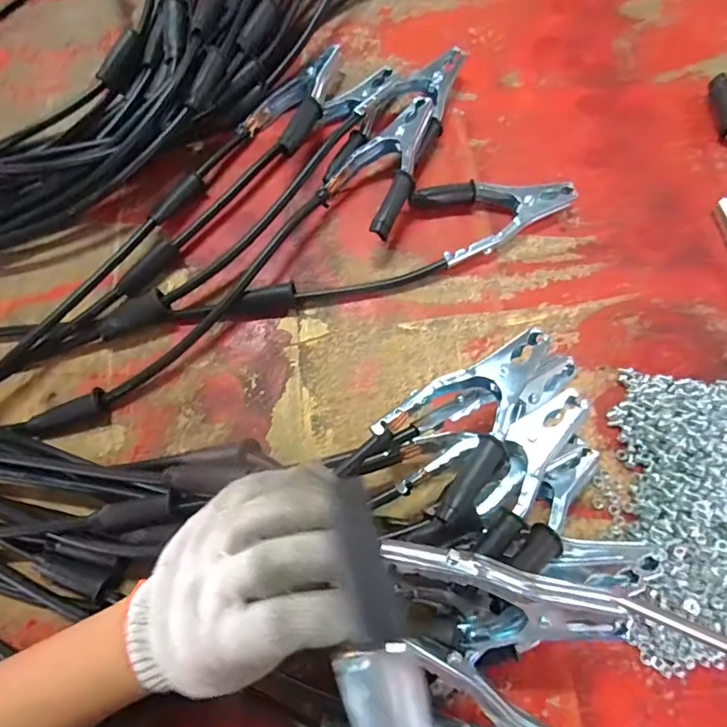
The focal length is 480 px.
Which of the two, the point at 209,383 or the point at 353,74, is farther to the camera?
the point at 353,74

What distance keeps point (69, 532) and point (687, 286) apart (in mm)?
533

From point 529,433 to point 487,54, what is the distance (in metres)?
0.429

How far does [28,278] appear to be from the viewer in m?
0.449

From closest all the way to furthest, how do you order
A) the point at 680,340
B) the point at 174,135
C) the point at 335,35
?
the point at 680,340 → the point at 174,135 → the point at 335,35

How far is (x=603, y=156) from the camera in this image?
47.0 cm

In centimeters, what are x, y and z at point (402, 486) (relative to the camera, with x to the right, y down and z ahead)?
(2.7, 8.3, 32.5)

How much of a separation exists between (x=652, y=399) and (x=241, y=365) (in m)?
0.337

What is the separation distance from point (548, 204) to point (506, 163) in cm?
7.5

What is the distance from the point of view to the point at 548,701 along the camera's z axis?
0.324 metres

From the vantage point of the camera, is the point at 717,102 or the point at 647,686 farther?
the point at 717,102

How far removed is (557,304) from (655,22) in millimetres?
370

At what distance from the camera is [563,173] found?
0.465 meters

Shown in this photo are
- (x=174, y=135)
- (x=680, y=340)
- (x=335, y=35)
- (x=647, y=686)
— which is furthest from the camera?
(x=335, y=35)

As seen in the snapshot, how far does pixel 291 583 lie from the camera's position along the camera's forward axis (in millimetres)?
213

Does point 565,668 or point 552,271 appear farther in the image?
point 552,271

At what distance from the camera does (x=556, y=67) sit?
512 millimetres

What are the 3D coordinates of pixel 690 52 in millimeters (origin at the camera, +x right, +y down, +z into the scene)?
(351, -334, 516)

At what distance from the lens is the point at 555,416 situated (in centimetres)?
32.4

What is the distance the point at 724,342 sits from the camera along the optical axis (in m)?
0.405

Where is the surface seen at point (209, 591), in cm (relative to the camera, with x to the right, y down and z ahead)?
(-7.1, 10.5, 22.2)

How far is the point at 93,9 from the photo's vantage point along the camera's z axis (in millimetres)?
565

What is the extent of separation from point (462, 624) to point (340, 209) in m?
0.361
